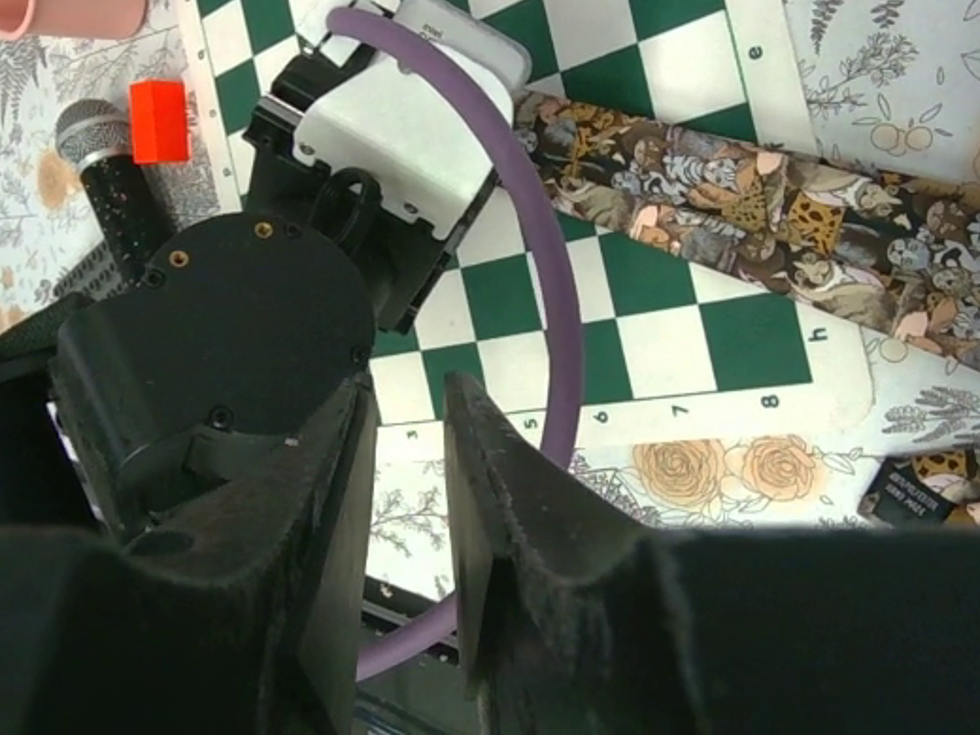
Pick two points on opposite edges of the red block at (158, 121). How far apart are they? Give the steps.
Physical size ≈ 5.0 cm
Edge pixels: (155, 79), (162, 160)
Apparent size = √((162 - 155)² + (160 - 79)²) = 81 px
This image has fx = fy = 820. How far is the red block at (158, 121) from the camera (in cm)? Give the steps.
Distance = focal length · physical size / apparent size = 820 · 5.0 / 81 = 50.6 cm
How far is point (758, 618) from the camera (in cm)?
3.1
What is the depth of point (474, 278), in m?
0.40
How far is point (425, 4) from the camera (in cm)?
22.8
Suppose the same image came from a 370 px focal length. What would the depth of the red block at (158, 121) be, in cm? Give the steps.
Distance = focal length · physical size / apparent size = 370 · 5.0 / 81 = 22.8 cm
